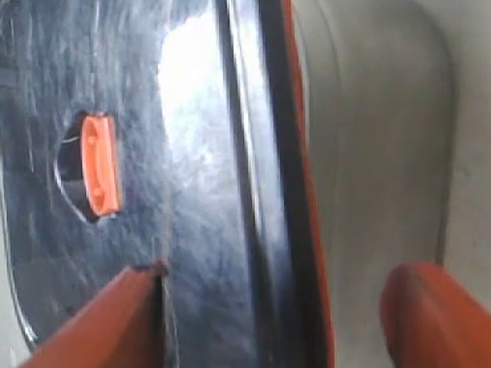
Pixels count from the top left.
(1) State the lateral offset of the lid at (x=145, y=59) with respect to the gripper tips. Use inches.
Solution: left by 1.3
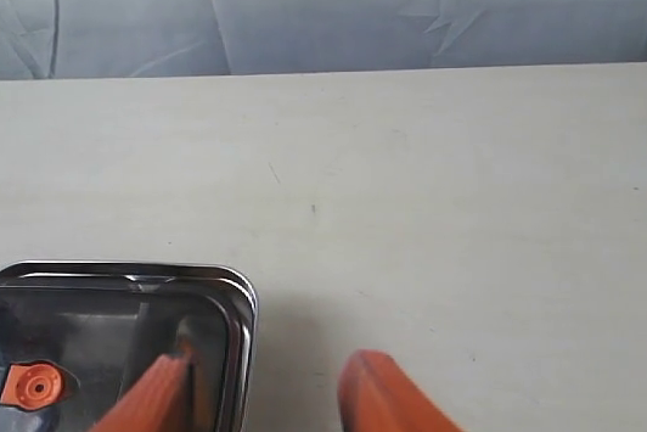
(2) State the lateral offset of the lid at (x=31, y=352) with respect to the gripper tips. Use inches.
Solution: left by 6.5
